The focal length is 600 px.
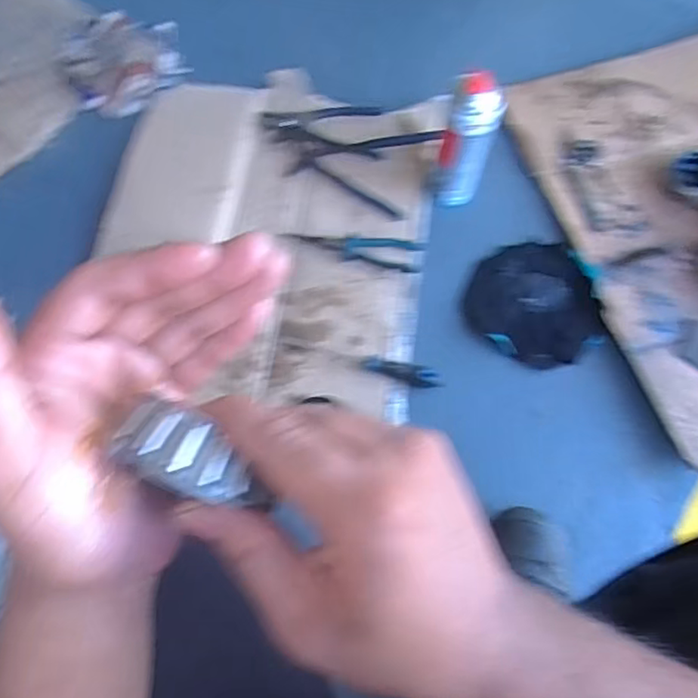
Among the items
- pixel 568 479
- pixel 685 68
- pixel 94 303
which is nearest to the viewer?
pixel 94 303

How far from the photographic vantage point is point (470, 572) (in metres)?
0.21

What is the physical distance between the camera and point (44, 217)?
2.949ft

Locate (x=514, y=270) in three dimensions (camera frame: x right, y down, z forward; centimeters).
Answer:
(24.0, -11.5, 88.0)

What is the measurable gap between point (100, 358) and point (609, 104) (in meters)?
1.01

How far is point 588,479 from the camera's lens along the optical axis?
76.7cm

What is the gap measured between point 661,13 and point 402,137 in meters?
0.74

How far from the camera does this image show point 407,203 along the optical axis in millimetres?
934

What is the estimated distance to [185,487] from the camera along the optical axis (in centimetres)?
20.5

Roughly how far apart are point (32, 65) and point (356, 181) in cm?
59.6

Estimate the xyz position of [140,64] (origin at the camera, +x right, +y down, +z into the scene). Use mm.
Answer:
(-347, -473, 1004)

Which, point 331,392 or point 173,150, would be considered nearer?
point 331,392

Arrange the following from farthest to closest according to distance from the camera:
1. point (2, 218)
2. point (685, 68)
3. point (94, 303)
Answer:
point (685, 68)
point (2, 218)
point (94, 303)

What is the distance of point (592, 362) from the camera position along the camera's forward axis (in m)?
0.82

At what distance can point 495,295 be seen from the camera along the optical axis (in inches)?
33.99

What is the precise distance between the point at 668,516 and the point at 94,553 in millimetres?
753

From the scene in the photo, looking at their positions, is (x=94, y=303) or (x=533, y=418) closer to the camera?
(x=94, y=303)

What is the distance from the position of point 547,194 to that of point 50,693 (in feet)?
2.94

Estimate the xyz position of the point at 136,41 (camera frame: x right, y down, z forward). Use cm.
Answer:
(-36.9, -53.2, 104.7)

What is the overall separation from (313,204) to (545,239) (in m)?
0.35

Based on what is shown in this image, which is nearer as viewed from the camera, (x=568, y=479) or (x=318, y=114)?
(x=568, y=479)

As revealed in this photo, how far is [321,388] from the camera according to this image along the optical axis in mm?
808

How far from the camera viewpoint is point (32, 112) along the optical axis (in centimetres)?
99.6
